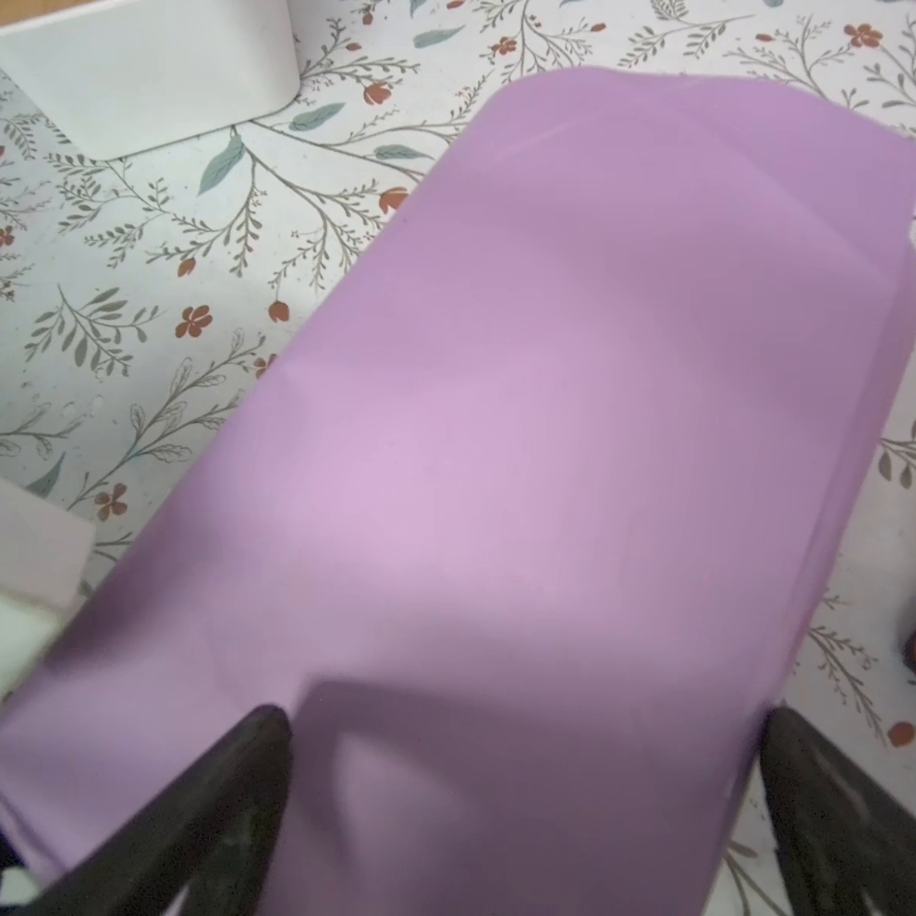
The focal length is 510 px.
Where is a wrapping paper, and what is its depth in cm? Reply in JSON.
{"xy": [493, 545], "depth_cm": 10.3}
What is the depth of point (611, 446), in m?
0.10
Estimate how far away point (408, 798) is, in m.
0.09
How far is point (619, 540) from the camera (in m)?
0.10
